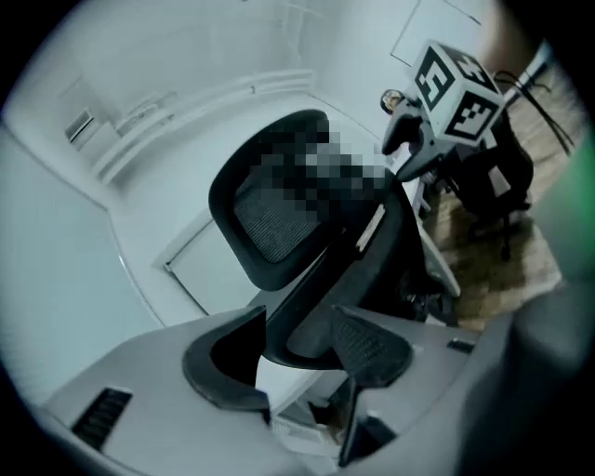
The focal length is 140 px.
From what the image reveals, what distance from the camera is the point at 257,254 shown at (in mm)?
202

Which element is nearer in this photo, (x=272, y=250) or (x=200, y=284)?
(x=272, y=250)

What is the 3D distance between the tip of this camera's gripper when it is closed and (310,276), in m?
0.09

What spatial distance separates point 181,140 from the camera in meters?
1.26

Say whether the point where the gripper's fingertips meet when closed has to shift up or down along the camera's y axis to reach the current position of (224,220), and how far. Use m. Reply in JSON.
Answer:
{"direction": "up", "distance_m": 0.078}

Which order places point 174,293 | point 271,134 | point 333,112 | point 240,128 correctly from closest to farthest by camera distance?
point 271,134 < point 174,293 < point 240,128 < point 333,112

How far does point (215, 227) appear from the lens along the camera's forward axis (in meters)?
1.22

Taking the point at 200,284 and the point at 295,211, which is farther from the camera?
the point at 200,284

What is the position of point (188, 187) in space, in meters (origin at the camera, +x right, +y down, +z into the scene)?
(-1.071, -0.493, 1.121)

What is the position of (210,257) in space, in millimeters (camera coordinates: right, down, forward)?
(-785, 182, 1134)

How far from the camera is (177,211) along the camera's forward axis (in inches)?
40.69

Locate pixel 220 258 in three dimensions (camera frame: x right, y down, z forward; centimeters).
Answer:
(-69.0, 18.9, 115.3)

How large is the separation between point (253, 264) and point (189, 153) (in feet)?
6.12

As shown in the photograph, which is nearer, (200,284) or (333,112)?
(200,284)

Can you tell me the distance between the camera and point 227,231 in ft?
0.64

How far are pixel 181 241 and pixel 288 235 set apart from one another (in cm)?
132.6

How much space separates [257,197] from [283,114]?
7.716ft

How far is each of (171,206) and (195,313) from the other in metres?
0.98

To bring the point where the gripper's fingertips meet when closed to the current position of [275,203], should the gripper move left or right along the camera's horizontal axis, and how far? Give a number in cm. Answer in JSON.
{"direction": "left", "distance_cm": 4.2}

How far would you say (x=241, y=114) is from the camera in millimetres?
1565

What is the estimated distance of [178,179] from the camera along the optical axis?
1121 mm

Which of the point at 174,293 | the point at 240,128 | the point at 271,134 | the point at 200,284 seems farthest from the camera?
the point at 240,128

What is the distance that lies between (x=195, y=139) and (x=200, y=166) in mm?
539

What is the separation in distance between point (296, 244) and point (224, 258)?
1171 millimetres

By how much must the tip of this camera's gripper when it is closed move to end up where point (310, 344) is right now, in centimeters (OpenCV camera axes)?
(1.3, 13.2, 9.8)

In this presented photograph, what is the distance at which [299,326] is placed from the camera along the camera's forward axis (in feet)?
0.65

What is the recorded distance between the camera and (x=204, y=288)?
1046 mm
